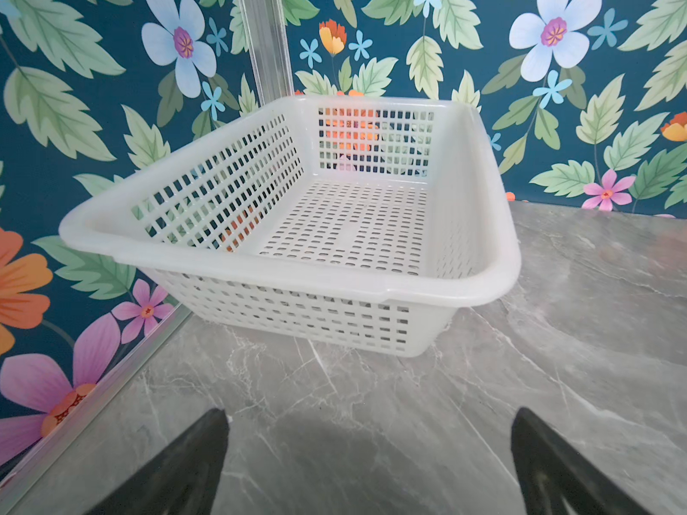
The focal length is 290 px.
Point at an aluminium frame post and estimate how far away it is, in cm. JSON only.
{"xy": [267, 48], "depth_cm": 39.3}
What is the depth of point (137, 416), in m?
0.192
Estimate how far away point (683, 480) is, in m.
0.161
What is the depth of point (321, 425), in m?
0.186
